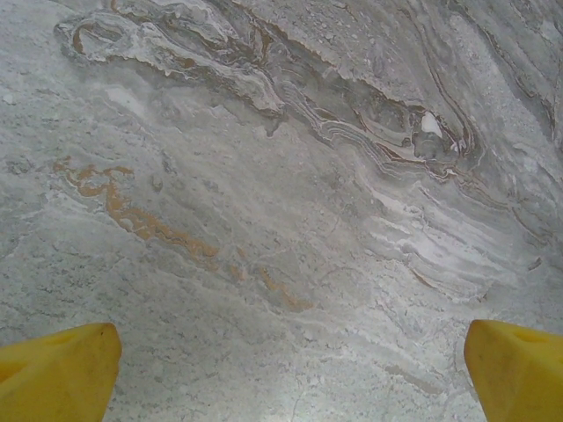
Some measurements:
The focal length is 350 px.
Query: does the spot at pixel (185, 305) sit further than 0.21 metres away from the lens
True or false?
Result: false
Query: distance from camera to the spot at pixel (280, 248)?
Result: about 16.9 centimetres
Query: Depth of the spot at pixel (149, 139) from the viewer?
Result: about 14.9 centimetres
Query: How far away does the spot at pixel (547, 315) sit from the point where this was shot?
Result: about 27.4 centimetres
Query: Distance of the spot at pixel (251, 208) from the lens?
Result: about 16.6 centimetres
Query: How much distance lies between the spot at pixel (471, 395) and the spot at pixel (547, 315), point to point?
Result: about 11.8 centimetres
